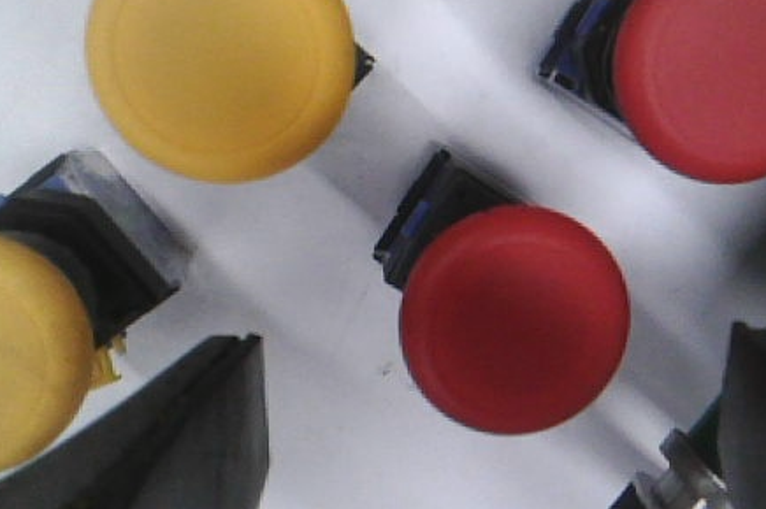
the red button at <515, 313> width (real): 3.8 centimeters.
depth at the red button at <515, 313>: 13.9 centimeters.
